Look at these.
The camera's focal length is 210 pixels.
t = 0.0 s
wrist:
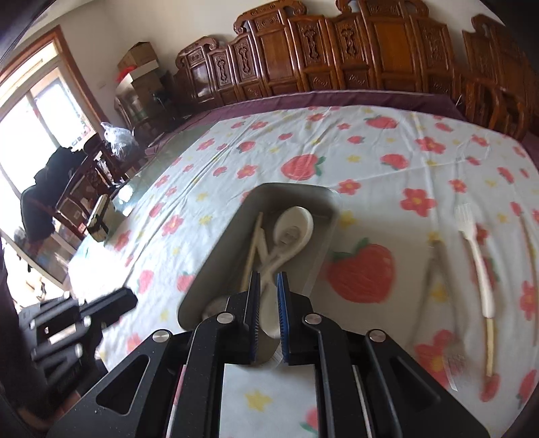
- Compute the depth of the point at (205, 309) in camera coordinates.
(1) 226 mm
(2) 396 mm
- 1
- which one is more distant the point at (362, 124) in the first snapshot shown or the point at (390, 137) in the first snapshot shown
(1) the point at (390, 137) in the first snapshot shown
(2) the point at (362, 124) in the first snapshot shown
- 2
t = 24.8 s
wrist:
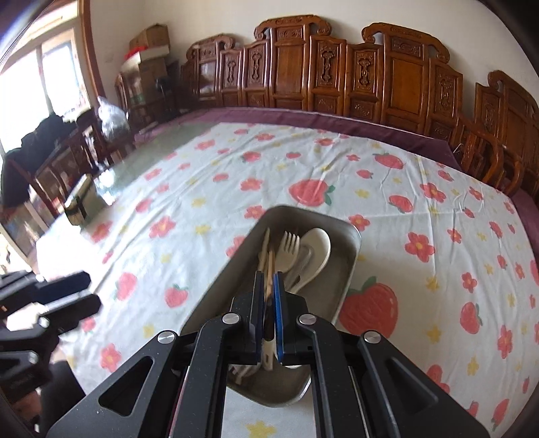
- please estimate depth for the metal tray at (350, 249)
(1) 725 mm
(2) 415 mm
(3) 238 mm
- 3
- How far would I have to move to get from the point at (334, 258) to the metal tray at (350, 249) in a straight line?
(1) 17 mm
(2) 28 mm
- 2
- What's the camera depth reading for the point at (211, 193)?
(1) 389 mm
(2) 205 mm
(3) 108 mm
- 1
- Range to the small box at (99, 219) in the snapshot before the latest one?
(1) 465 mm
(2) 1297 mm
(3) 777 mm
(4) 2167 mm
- 1
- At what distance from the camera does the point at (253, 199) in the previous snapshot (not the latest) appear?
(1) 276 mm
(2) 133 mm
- 1
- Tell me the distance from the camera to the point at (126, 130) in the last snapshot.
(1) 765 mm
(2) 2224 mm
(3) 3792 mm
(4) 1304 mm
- 4
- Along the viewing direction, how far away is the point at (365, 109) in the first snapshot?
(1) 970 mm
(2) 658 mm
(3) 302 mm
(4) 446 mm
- 4
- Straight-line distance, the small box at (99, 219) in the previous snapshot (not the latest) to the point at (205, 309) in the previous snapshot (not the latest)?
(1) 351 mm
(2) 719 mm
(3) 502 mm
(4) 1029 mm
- 3
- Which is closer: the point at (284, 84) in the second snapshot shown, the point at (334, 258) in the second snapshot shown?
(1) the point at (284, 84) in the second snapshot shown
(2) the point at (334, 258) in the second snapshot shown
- 2
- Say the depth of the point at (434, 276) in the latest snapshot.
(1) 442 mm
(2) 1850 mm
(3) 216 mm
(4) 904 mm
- 3
